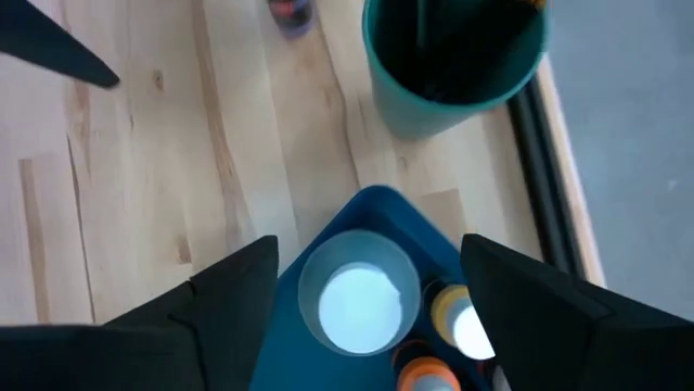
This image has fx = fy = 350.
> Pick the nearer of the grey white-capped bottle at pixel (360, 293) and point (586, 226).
the grey white-capped bottle at pixel (360, 293)
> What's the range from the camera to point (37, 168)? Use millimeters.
292 millimeters
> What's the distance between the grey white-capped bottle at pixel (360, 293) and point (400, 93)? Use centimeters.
9.5 centimeters
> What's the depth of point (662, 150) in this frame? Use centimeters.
110.8 centimeters
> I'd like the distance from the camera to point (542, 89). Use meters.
0.267 meters
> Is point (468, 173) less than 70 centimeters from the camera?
yes
